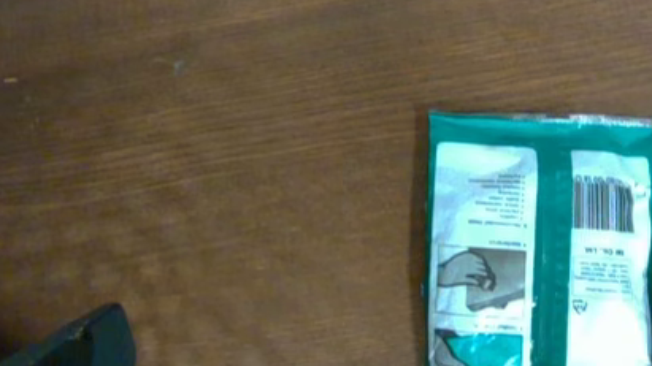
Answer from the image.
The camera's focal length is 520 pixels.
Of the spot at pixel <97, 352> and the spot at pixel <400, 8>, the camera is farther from the spot at pixel <400, 8>.
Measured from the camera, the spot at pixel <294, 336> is 33.4 centimeters away.
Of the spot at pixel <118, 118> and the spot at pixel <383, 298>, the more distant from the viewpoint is the spot at pixel <118, 118>.
